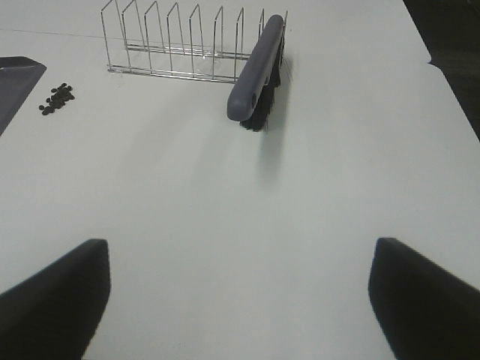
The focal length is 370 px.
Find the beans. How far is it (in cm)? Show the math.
Position in the image: (56, 98)
Opposite edges: (40, 109), (72, 87)
Size in pixels = √((72 − 40)² + (109 − 87)²) = 39 px
Physical size ≈ 6.3 cm
Depth = focal length × physical size / size in pixels = 370 × 6.3 / 39 = 59.8 cm
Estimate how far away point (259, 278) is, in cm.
39.8
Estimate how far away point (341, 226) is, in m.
0.45
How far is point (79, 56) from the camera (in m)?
0.69
